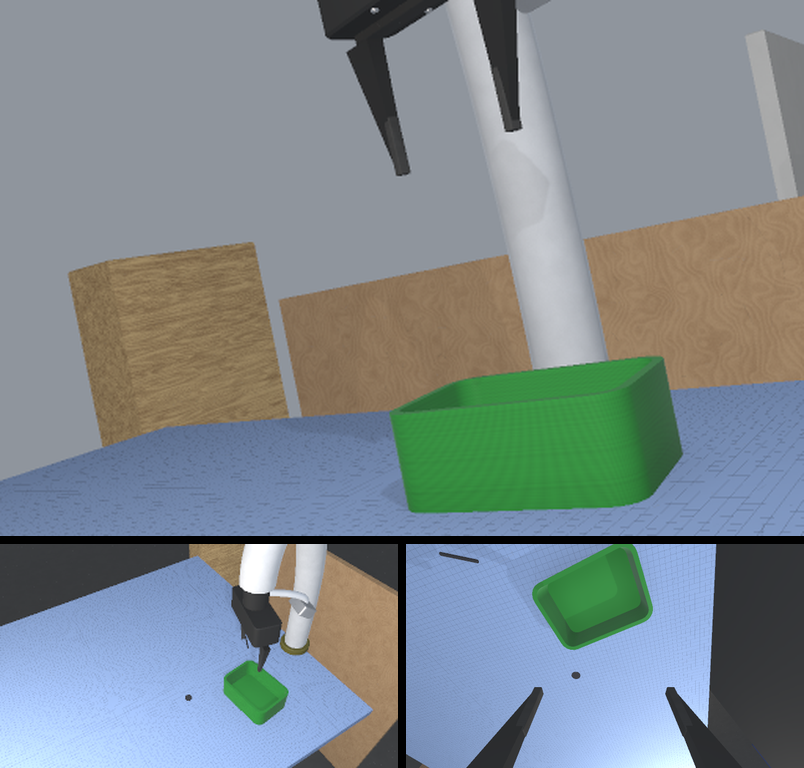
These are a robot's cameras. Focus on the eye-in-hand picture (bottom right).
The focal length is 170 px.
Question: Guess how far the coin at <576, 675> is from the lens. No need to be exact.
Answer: 15 inches

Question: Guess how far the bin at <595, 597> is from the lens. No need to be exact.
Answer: 12 inches

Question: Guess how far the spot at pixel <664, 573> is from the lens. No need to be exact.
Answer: 11 inches

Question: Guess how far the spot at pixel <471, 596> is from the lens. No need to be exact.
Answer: 12 inches

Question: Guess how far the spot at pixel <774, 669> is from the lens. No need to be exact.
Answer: 24 inches

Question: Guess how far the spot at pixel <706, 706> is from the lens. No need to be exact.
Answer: 18 inches

